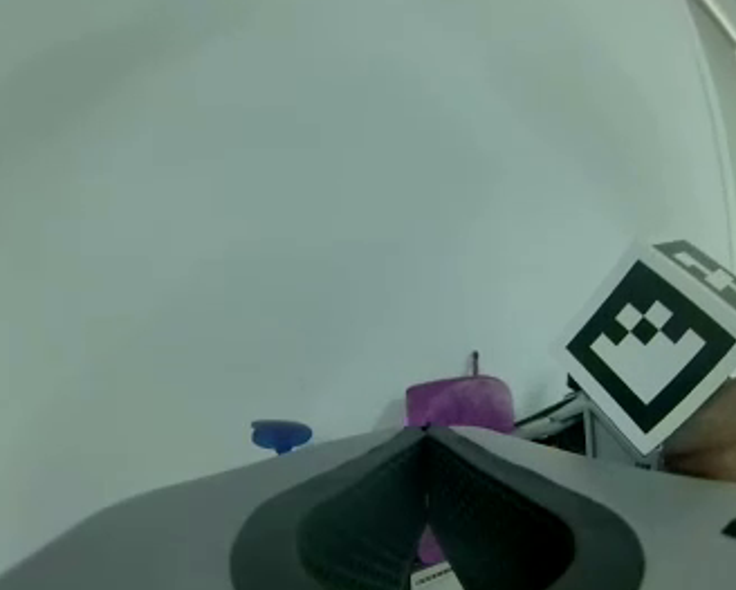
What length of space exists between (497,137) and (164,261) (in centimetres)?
32.1

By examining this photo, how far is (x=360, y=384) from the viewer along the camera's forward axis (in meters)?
0.28

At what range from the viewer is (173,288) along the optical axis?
0.775ft

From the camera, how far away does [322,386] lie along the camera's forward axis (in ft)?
0.88

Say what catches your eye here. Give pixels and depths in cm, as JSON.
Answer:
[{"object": "cloth", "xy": [458, 402], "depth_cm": 25.5}]

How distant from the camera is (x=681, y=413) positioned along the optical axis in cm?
9.6

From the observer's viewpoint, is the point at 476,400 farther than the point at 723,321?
Yes

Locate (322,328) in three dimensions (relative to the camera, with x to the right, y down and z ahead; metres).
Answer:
(-0.036, 0.027, 0.267)

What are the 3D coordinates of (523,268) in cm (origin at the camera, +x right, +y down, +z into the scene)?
(15.8, -2.5, 32.0)

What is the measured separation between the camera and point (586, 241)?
345 mm

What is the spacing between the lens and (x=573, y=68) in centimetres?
33.8

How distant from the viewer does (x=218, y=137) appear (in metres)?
0.24

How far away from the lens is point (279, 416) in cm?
25.8

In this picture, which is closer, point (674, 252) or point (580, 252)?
point (674, 252)

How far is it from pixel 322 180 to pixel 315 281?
8.1 centimetres

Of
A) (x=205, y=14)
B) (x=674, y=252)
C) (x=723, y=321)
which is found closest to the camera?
(x=723, y=321)

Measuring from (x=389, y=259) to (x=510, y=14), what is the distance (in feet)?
1.15

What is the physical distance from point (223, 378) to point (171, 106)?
21.3cm
